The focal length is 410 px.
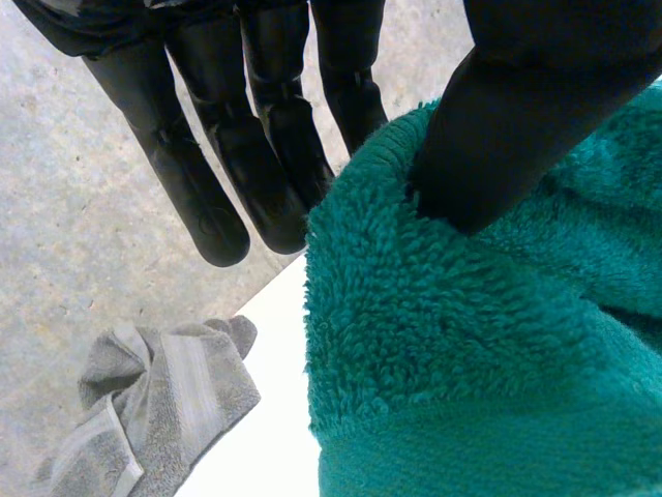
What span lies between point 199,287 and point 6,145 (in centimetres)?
30.8

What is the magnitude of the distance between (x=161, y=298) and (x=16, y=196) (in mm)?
227

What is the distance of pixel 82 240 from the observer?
0.557m

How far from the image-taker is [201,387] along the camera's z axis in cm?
37.6

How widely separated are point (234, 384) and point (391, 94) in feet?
2.180

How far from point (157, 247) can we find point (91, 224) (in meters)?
0.092

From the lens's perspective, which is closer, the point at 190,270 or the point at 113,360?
the point at 113,360

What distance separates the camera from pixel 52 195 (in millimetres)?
539

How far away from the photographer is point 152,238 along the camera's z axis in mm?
603

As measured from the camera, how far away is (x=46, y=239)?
21.10 inches

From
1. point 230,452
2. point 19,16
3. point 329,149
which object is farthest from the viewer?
point 329,149

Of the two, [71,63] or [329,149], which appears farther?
[329,149]

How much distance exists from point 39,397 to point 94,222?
243 millimetres

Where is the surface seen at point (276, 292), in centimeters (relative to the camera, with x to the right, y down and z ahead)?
(-8.6, 6.3, 63.6)

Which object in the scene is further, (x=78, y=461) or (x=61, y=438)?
(x=61, y=438)

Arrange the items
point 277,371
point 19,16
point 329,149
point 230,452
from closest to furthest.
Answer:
point 230,452 → point 277,371 → point 19,16 → point 329,149

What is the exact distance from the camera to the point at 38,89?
1.742ft

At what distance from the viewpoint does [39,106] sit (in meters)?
0.532

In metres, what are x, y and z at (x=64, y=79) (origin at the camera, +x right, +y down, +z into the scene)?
(-0.362, -0.234, 0.545)

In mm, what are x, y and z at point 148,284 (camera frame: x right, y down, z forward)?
(-272, 48, 600)

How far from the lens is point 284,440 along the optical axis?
1.058 ft

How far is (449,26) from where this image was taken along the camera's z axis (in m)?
0.912

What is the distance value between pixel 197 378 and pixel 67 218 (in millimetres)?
330
